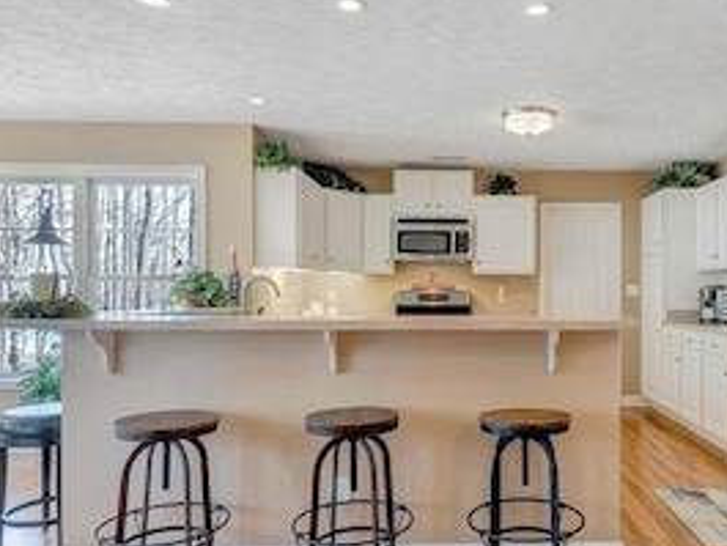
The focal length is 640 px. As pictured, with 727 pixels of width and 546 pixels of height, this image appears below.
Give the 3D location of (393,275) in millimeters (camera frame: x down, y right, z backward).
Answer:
(41, 382, -6476)

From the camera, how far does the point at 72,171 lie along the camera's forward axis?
5325mm

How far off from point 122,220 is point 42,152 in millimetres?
723

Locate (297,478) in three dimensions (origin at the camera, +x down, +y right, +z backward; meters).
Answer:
(0.90, -0.25, -2.82)

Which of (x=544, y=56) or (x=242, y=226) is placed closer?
(x=544, y=56)

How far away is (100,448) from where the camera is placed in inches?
116

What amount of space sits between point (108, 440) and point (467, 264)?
4077 mm

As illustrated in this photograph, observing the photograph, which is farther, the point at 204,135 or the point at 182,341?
the point at 204,135

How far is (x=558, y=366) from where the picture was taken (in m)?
2.67

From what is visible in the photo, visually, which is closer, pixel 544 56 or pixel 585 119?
pixel 544 56

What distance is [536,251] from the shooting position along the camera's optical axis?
615cm

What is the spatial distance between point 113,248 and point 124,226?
0.19 meters

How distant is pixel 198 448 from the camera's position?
2668mm

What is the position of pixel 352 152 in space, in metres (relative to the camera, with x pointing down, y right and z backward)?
(-1.07, -0.02, -5.89)

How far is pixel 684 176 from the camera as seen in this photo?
5.39 m

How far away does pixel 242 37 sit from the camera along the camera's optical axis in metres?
3.38

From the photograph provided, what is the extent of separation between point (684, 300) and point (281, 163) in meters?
3.74

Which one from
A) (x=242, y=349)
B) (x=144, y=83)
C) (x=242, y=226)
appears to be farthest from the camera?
(x=242, y=226)

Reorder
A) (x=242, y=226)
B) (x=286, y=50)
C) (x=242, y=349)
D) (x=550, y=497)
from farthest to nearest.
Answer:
1. (x=242, y=226)
2. (x=286, y=50)
3. (x=242, y=349)
4. (x=550, y=497)

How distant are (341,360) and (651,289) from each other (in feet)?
13.9

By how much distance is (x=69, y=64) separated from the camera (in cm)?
398

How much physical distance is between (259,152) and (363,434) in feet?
10.4

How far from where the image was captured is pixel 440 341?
2773 millimetres
